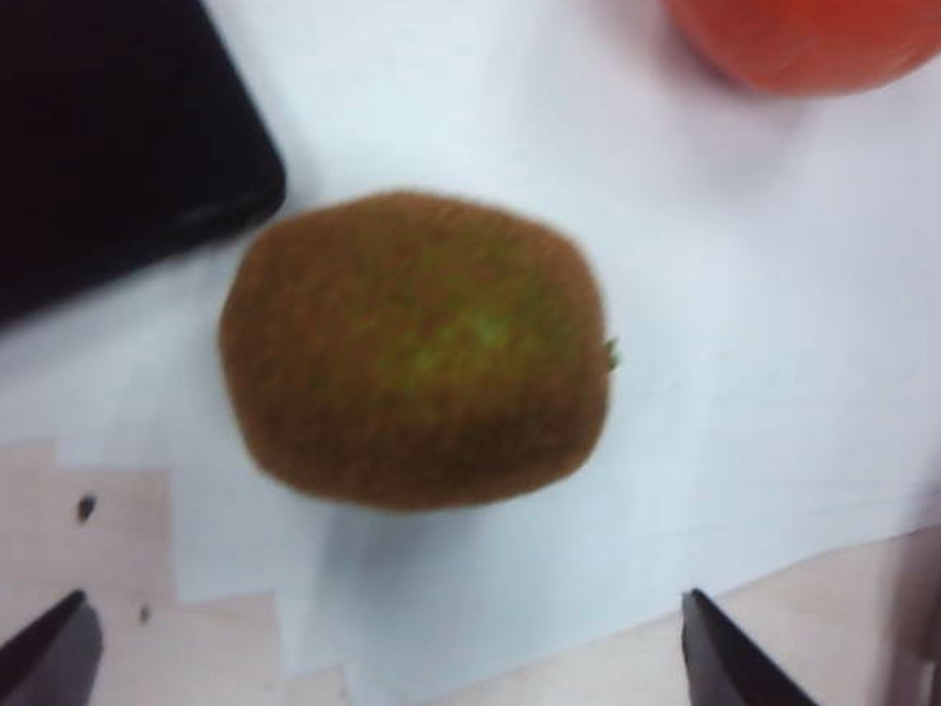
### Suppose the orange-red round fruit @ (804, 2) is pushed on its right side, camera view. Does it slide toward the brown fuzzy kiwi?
Yes.

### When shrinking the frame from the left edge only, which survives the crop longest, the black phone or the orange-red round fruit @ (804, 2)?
The orange-red round fruit.

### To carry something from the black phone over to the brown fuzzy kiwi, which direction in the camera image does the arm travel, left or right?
Right.

